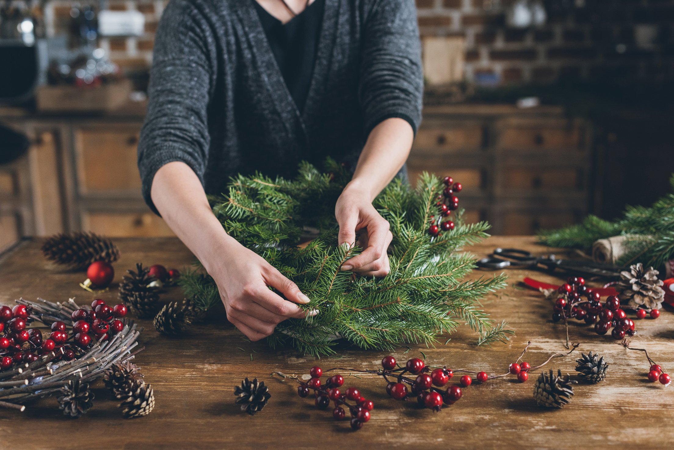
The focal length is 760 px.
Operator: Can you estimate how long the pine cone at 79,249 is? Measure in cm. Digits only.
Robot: 10.8
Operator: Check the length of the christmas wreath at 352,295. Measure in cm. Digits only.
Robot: 36.6
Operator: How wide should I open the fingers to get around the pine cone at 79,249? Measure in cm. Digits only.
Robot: 5.3
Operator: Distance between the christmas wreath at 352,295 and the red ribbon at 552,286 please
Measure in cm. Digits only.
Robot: 30.6
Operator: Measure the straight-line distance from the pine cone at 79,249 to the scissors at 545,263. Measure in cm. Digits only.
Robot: 64.8
